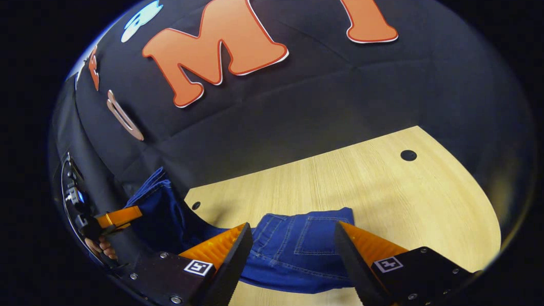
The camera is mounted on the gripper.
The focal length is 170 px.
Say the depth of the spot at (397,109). around 407 millimeters
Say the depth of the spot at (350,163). around 472 millimeters
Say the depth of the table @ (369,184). around 384 millimeters
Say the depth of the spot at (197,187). around 762 millimeters
